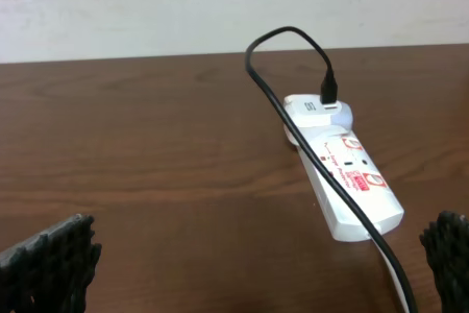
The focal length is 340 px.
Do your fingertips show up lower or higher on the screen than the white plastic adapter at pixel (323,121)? lower
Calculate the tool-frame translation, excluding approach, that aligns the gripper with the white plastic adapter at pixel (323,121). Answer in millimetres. right by 69 / down by 70
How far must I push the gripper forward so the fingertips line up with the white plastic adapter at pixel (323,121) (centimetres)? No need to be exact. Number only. 24
